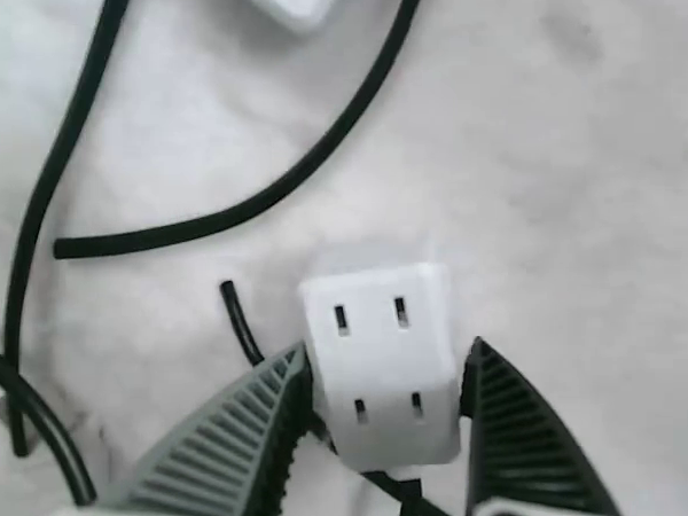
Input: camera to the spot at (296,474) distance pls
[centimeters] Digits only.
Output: 14.5
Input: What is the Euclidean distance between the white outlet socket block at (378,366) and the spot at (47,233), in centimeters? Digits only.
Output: 8.7
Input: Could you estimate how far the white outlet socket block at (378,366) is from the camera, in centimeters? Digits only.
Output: 10.4
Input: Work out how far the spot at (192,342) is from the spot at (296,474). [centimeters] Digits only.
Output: 4.8
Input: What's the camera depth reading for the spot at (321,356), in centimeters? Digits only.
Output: 10.5
